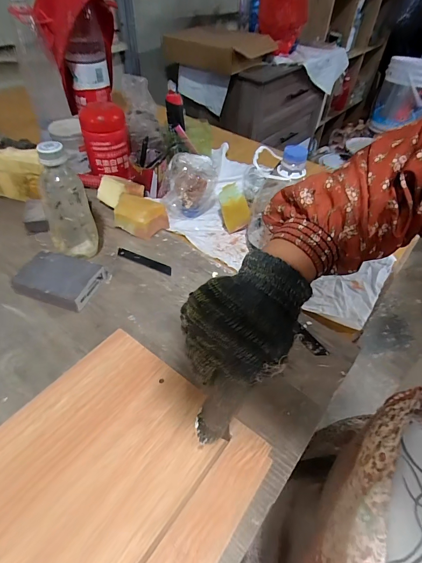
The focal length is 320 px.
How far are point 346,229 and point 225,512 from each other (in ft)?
0.76

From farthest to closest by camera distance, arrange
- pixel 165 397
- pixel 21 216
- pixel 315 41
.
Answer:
pixel 315 41
pixel 21 216
pixel 165 397

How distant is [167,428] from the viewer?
266mm

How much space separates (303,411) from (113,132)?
0.54 m

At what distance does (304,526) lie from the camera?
343 millimetres

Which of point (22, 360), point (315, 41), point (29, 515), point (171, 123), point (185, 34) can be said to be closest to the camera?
point (29, 515)

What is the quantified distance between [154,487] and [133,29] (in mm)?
1297

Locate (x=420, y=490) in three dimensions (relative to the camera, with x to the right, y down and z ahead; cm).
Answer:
(10.9, 10.9, 16.4)

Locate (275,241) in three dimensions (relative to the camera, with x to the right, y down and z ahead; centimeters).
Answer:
(5.7, -3.5, 27.5)

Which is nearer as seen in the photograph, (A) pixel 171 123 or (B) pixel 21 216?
(B) pixel 21 216

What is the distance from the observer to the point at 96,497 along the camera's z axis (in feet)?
0.76

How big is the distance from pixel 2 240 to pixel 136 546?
18.24 inches

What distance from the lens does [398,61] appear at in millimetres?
1840

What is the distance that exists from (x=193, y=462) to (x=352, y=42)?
7.730 feet

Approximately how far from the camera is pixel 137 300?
0.43 m

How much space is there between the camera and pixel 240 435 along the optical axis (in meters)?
0.27

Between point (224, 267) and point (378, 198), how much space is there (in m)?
0.26

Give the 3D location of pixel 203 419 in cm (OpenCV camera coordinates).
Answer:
(-0.6, 11.0, 25.1)

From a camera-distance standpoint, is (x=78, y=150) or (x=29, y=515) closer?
(x=29, y=515)

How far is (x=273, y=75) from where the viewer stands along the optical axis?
1171 mm

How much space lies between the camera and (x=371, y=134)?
209.6cm

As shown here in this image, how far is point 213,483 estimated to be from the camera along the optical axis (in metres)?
0.24

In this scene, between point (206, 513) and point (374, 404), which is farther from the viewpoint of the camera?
point (374, 404)
